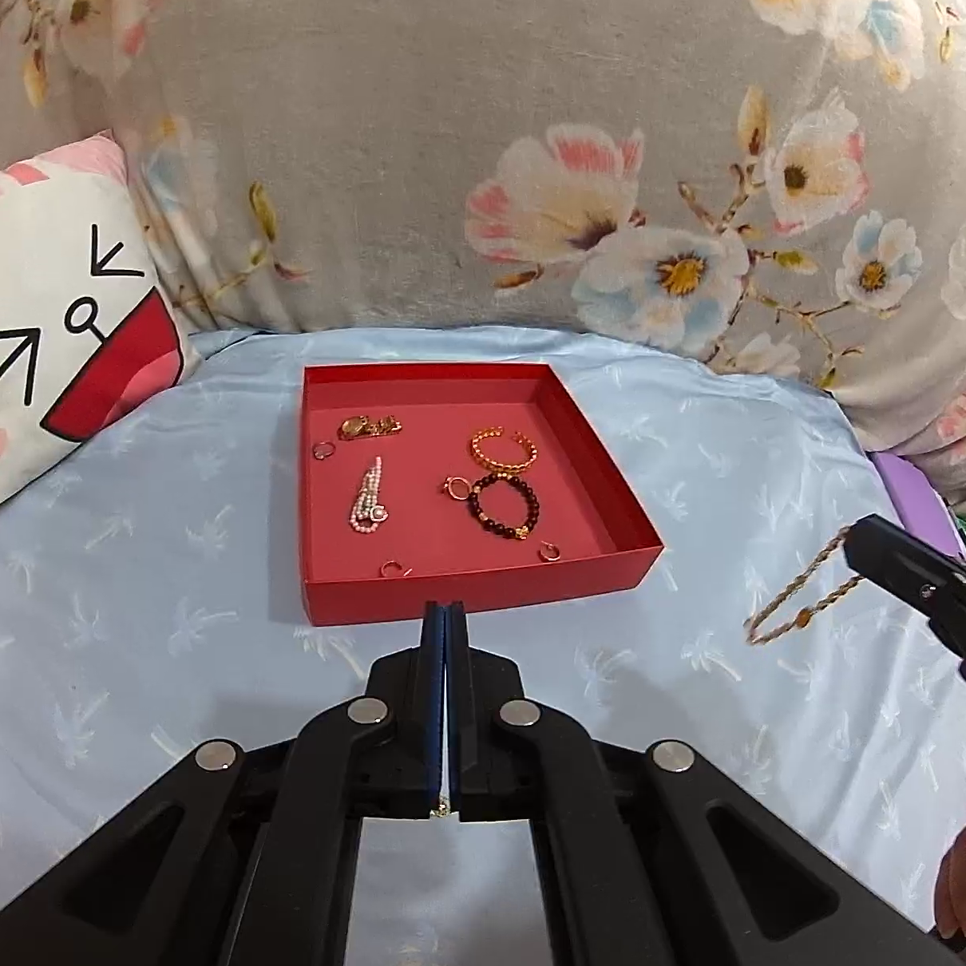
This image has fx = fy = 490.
Edge to edge, the red tray spans 10.1 in.
When the red tray and the grey floral fabric are compared by camera distance, the farther is the grey floral fabric.
Measured point to point, the grey floral fabric at (445, 168) and the red tray at (484, 587) are 15.6 in apart.
